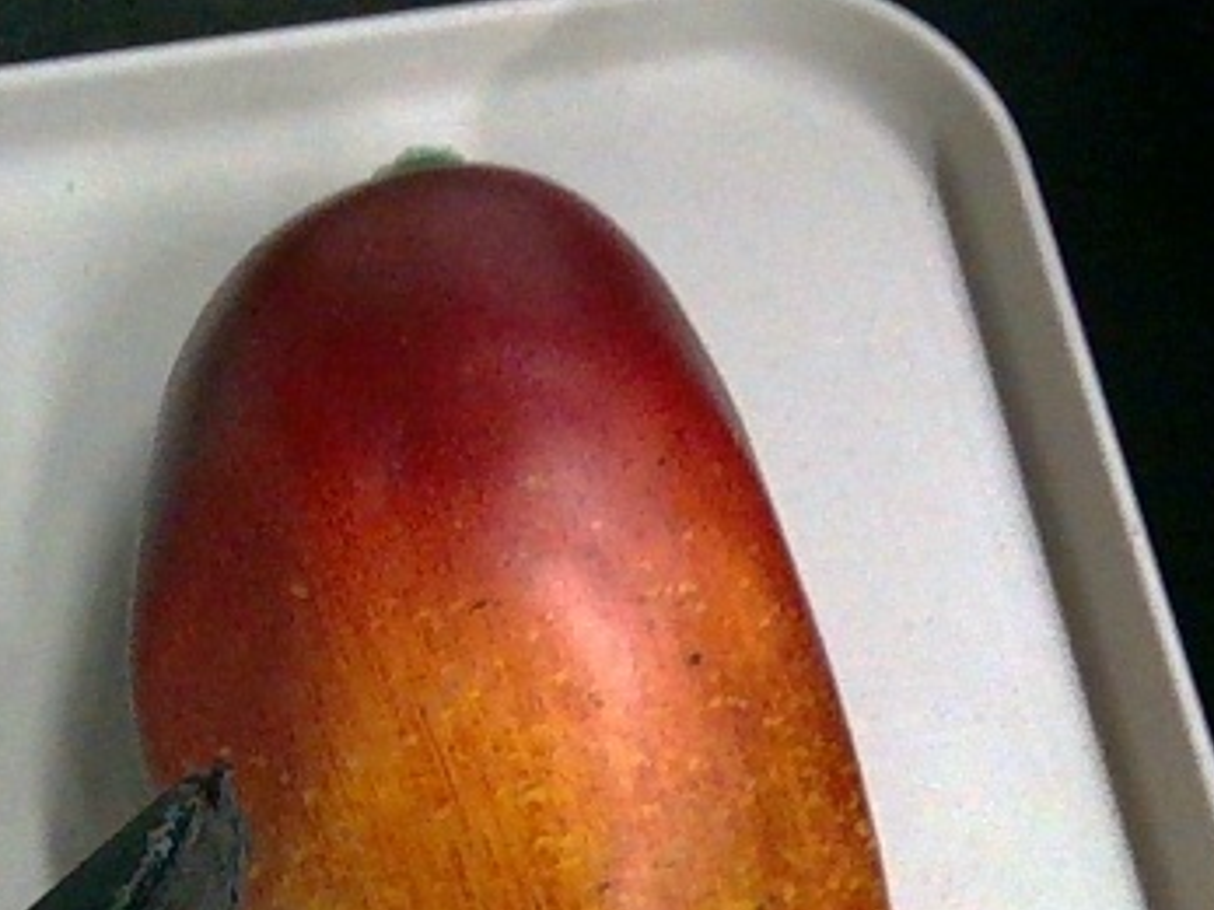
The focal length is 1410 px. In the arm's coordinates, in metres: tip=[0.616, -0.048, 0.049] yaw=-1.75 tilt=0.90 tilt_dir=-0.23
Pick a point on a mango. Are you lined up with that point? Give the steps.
Mango: at (523, 761)
Going straight down, the gripper lands at: (784, 809)
Error right in the picture ≈ -0.020 m
Error up in the picture ≈ 0.003 m
Picture right, in the arm's axes = (cos(yaw), sin(yaw)) = (cos(-1.75), sin(-1.75)) = (-0.178, -0.984)
Picture up, in the arm's axes = (-sin(yaw), cos(yaw)) = (0.984, -0.178)
Move = error right × picture right + error up × picture up = -0.020 × (-0.178, -0.984) + 0.003 × (0.984, -0.178) = (0.007, 0.019) m
Target = tip + move = (0.616, -0.048) + (0.007, 0.019) = (0.623, -0.029) m
Length of the move = √(0.007² + 0.019²) = 0.02025 m
Lined up (within 0.02 m)? 0.02025 ≥ 0.02, so no
